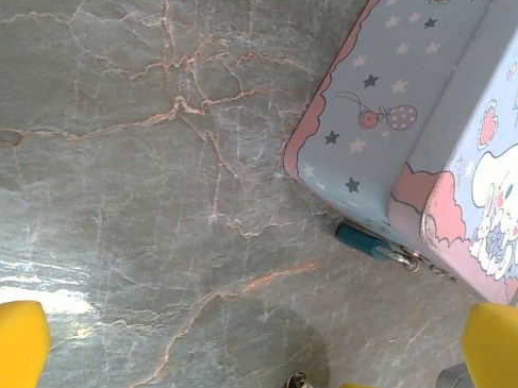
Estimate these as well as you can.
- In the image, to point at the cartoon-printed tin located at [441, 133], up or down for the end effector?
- Up
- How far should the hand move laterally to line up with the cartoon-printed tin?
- Right 6.8 centimeters
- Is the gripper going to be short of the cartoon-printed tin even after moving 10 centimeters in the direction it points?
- Nope
